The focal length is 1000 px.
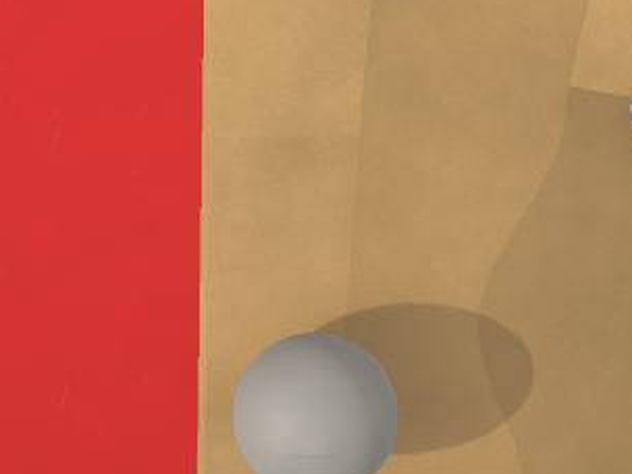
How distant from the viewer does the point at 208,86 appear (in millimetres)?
260

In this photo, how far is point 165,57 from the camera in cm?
117.2

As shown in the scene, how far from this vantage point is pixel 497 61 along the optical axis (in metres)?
0.265

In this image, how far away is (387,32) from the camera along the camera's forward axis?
0.261 m

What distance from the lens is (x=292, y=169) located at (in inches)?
10.49

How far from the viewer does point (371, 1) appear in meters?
0.259

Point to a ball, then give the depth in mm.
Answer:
(314,416), 239 mm
